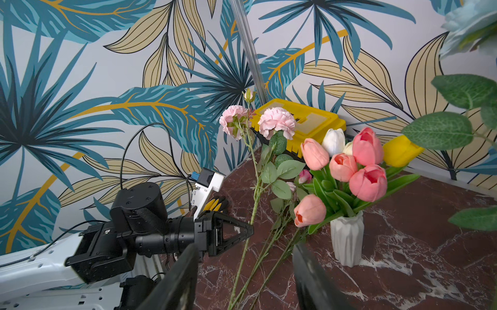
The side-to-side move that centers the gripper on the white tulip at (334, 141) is 13.5 cm to the right.
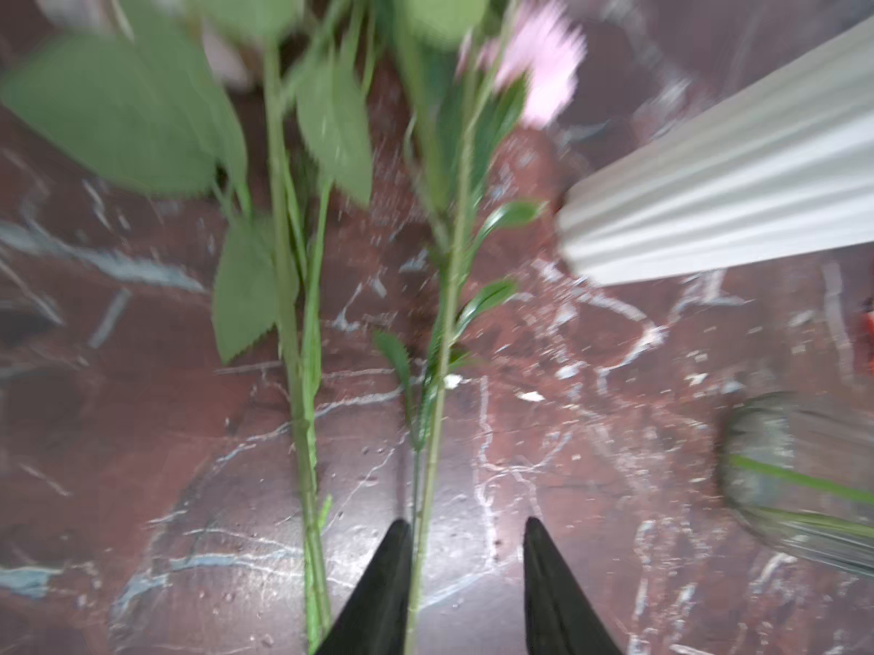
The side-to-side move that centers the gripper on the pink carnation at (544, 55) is 3.2 cm to the right.
